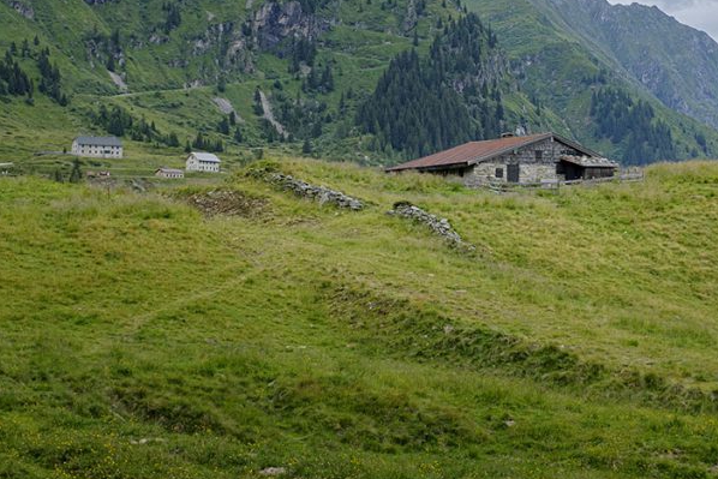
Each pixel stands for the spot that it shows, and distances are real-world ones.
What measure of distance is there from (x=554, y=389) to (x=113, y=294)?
57.3 ft

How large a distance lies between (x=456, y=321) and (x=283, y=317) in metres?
6.95

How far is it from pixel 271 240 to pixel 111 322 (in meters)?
14.8

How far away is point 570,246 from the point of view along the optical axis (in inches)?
1670

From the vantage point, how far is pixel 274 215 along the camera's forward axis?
47.6 metres

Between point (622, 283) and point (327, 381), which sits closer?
point (327, 381)

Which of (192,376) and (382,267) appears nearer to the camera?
(192,376)

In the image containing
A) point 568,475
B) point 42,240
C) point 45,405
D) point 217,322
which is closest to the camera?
point 568,475

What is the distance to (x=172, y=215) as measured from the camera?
136 ft

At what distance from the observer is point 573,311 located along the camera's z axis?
3064 cm

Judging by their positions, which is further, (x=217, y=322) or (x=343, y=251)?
(x=343, y=251)

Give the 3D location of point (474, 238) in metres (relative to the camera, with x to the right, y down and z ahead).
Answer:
(6.94, -0.08, 41.98)

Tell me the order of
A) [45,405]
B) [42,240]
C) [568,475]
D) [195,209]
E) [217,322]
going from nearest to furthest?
[568,475]
[45,405]
[217,322]
[42,240]
[195,209]

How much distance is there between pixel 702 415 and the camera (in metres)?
19.7

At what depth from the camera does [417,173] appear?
216ft

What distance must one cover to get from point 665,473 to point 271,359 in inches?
475

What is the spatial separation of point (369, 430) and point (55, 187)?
120ft

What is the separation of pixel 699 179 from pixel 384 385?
45499 mm

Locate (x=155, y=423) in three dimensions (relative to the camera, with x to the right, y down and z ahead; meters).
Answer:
(-5.14, 4.65, 18.62)

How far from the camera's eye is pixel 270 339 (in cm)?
2608

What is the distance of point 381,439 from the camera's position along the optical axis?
18030 millimetres

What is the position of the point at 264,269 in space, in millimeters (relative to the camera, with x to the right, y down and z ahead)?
(-4441, 1404, 34185)

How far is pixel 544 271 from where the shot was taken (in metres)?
38.0
